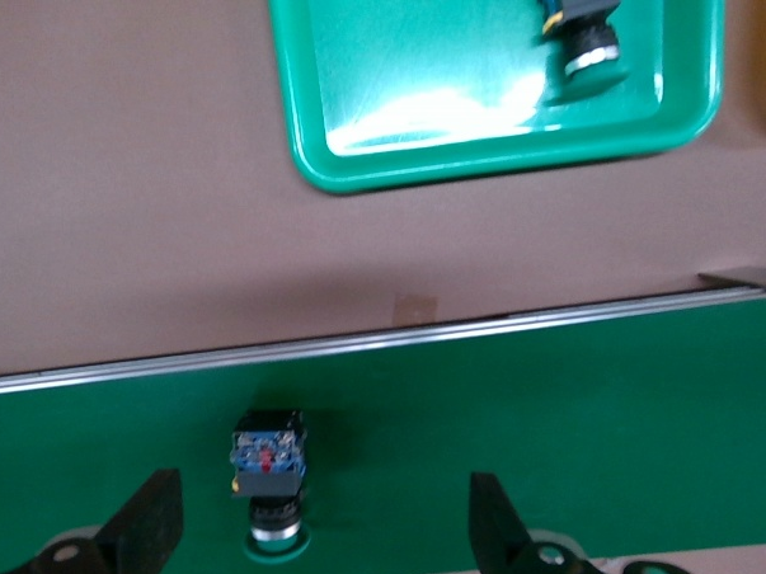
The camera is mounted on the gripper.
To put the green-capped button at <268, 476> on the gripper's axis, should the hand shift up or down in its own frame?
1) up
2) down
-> 2)
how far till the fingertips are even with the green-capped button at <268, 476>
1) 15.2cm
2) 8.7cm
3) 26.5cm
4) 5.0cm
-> 2)
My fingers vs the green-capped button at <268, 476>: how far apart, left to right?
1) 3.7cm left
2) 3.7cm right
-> 1)
